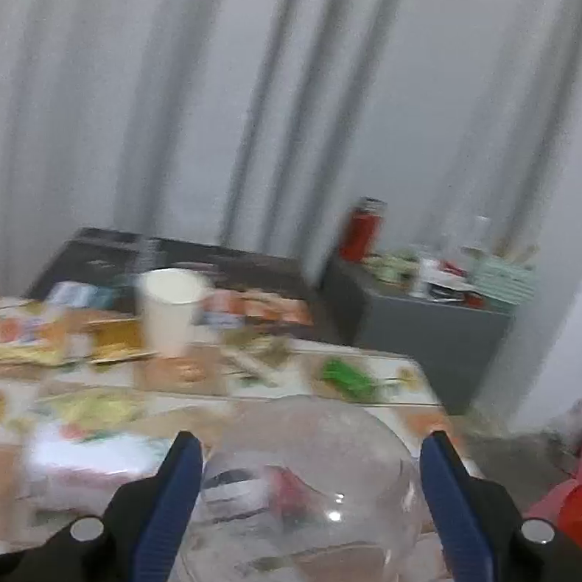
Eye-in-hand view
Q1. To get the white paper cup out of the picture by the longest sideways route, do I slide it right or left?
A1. Right.

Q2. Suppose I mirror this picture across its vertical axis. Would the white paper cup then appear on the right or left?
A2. Right.

